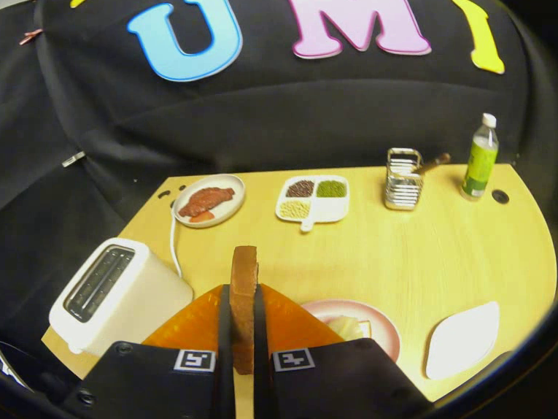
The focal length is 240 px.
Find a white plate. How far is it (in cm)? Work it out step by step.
Location: (220, 181)
Endpoints: (175, 217), (244, 185)
Size in the image = sqrt((244 - 175)^2 + (217 - 185)^2) = 76 px
Actual size ≈ 21.9 cm
Distance = focal length * actual size / size in the image = 240 * 21.9 / 76 = 69.2 cm
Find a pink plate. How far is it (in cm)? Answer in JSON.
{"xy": [327, 309], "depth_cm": 29.5}
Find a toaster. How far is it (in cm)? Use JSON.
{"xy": [123, 294], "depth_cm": 24.8}
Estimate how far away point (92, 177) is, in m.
0.898
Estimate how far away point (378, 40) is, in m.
0.401
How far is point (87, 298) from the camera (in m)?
0.238
